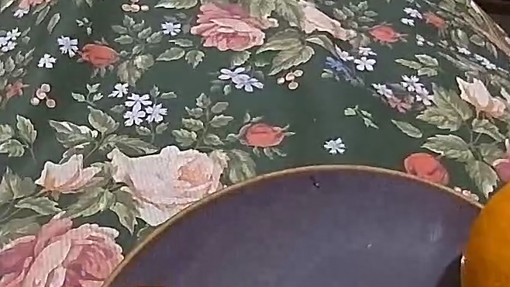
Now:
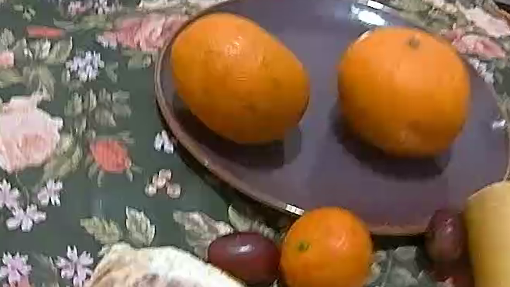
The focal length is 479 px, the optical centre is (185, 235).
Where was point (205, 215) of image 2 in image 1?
out of view
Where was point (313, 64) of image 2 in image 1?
out of view
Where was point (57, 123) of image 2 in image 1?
out of view
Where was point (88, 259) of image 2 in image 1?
out of view
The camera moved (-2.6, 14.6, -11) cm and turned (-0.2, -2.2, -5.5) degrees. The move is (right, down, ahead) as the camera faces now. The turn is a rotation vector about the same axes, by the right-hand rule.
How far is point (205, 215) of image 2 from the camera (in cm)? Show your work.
Same point in image 1: out of view, so can't triangulate
Estimated depth ≈ 19.7 cm
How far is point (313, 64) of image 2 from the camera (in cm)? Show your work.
Same point in image 1: out of view, so can't triangulate
Estimated depth ≈ 25.7 cm
